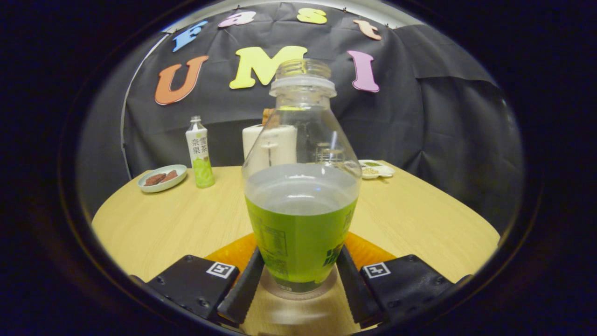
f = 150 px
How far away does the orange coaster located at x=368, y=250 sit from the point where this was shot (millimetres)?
93
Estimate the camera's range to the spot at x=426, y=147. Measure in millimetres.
692
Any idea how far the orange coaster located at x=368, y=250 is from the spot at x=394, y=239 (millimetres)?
154
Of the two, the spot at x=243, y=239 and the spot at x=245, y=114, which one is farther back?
spot at x=245, y=114
